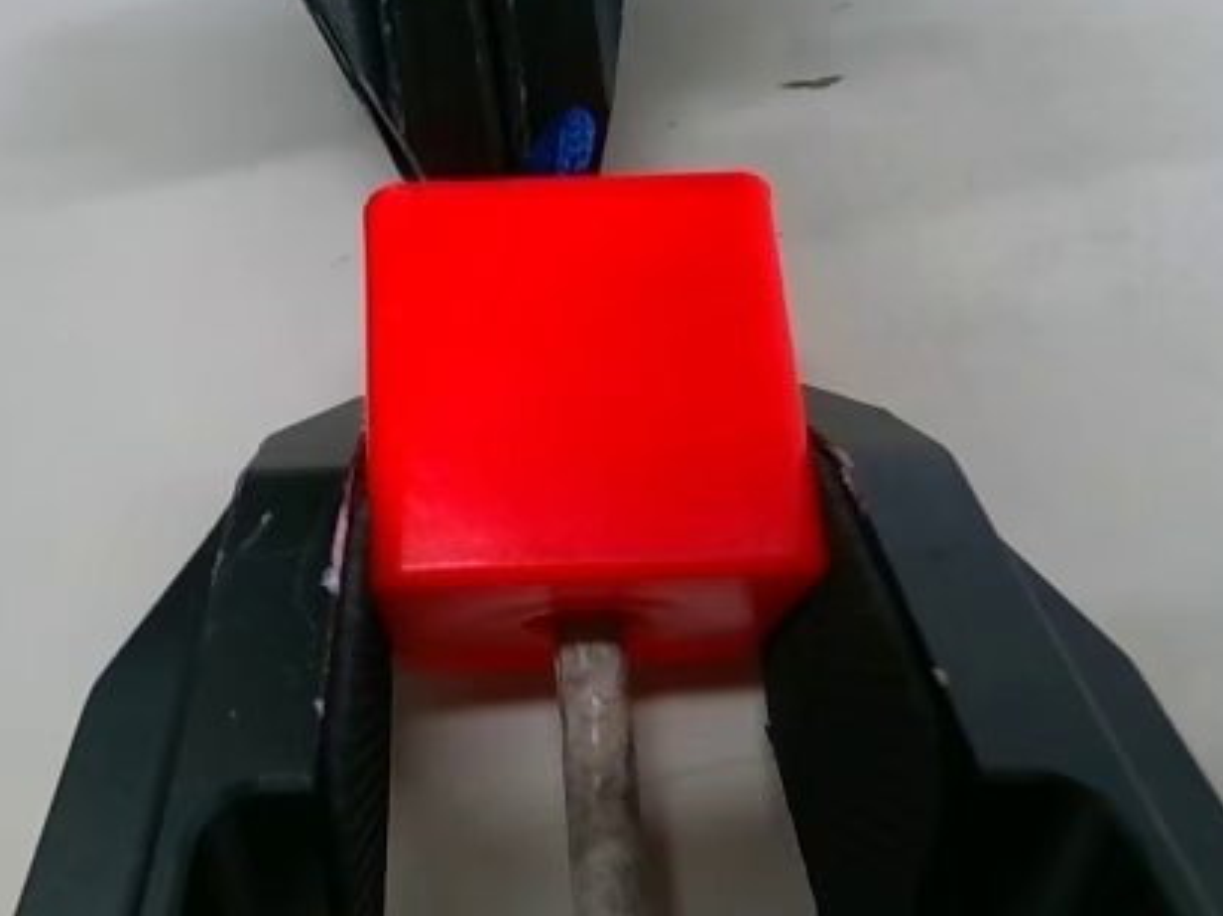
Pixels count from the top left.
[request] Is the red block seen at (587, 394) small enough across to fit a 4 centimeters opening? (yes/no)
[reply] Yes.
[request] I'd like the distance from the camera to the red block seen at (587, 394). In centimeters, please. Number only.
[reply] 7.7
